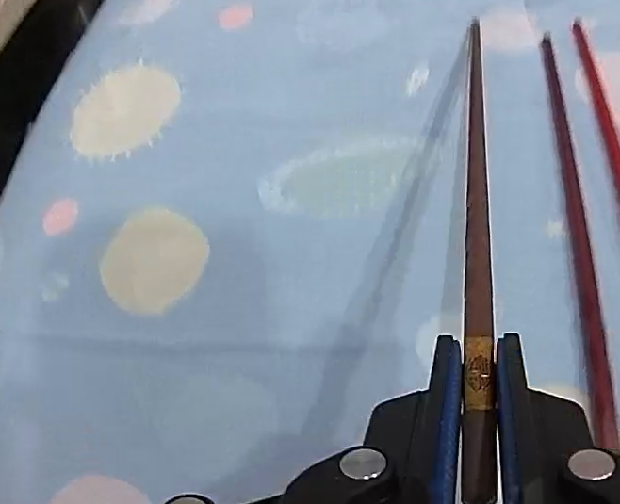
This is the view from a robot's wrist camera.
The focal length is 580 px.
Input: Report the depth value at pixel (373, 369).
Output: 0.188 meters
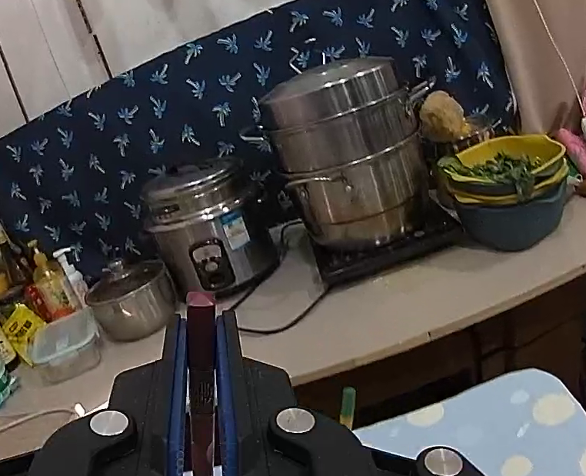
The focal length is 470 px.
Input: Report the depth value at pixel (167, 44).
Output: 1.159 meters
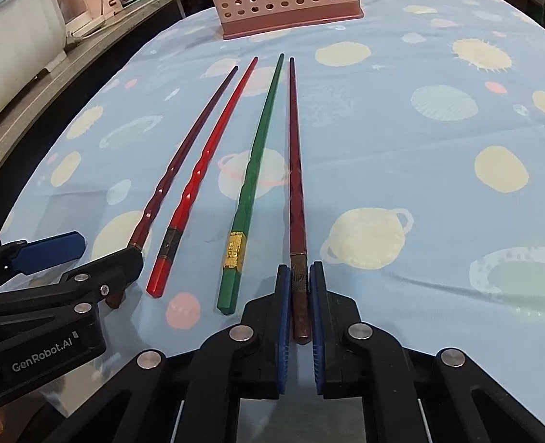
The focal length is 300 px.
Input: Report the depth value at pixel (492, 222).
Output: 0.116 meters
